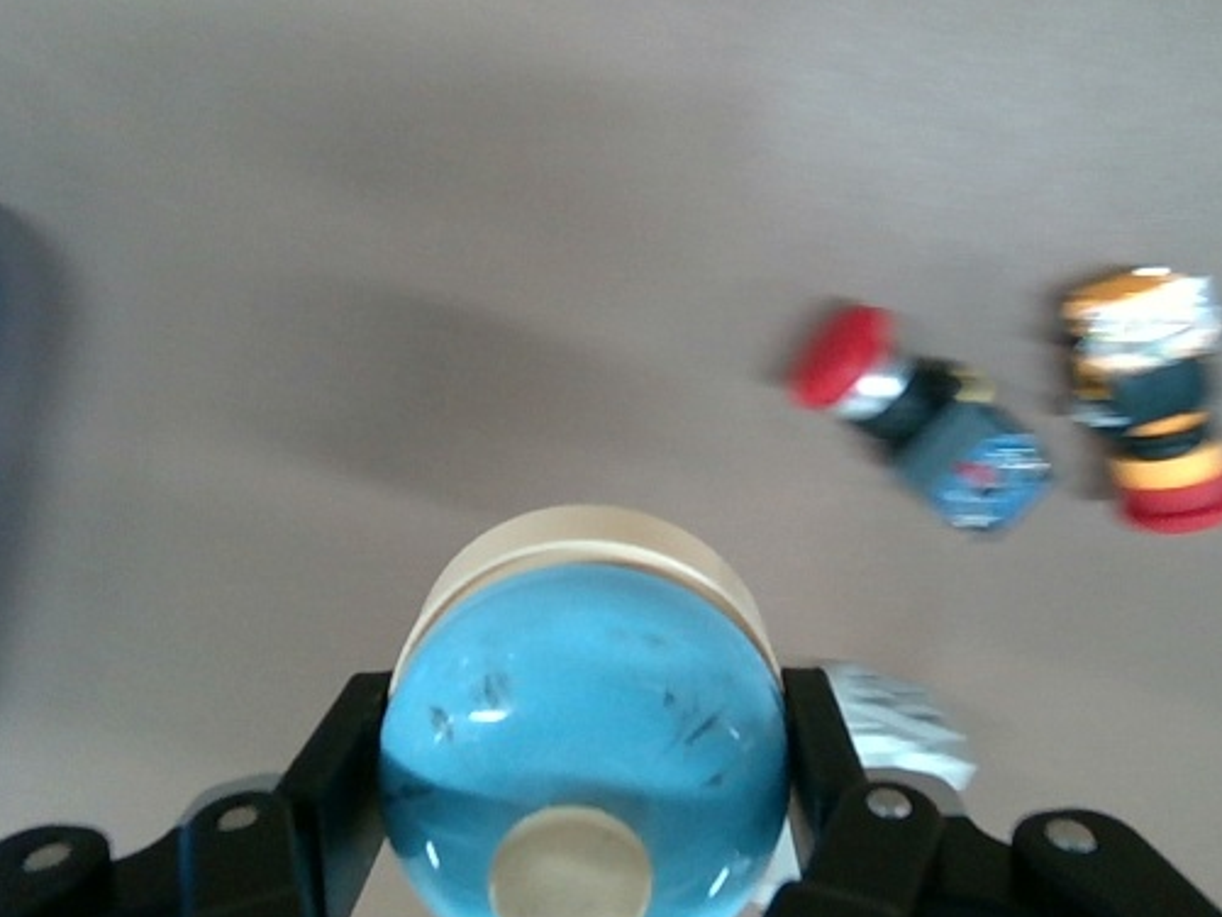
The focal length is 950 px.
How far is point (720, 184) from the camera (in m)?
0.296
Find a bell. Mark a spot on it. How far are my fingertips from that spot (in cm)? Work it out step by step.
Where the fingertips would meet: pixel (587, 708), depth ~ 16.4 cm
Bell: pixel (581, 742), depth ~ 11.5 cm
Forward = object depth - fingertip depth = 11.5 - 16.4 = -4.9 cm
Right of the fingertips ~ 0.3 cm
Down from the fingertips ~ -1.4 cm
Total distance = sqrt(forward**2 + right**2 + down**2) = sqrt((-4.9)**2 + 0.3**2 + (-1.4)**2) = 5.1 cm
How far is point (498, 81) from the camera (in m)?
0.290
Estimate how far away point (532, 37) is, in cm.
28.6
